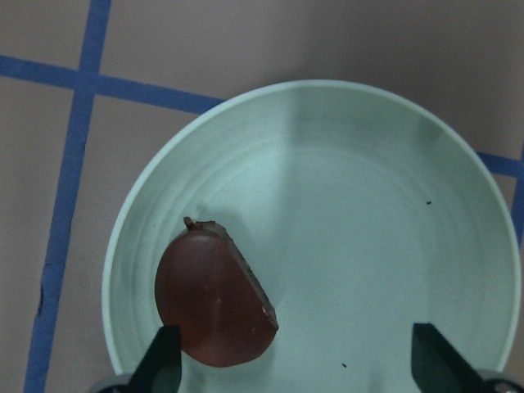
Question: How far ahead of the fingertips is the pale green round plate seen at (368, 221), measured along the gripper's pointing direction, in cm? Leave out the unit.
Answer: 4.4

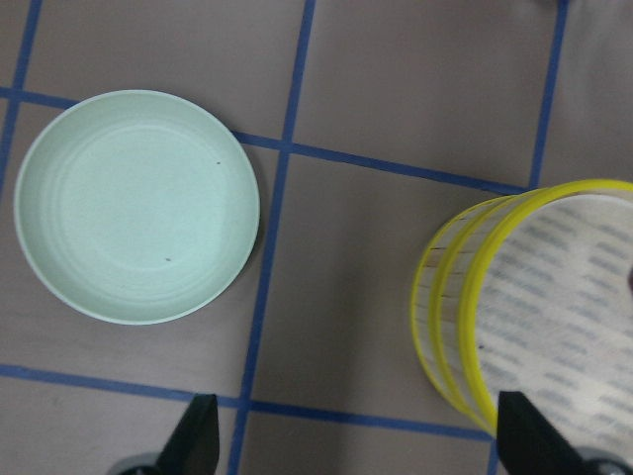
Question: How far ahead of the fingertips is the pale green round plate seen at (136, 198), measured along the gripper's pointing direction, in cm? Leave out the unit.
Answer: 25.7

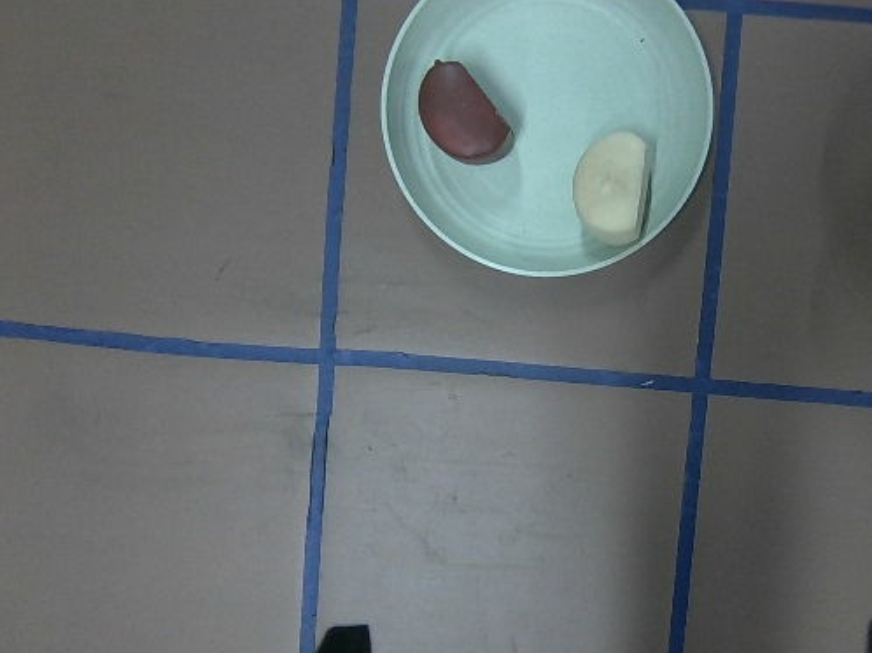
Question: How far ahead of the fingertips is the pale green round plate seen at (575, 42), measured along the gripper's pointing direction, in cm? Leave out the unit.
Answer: 37.1

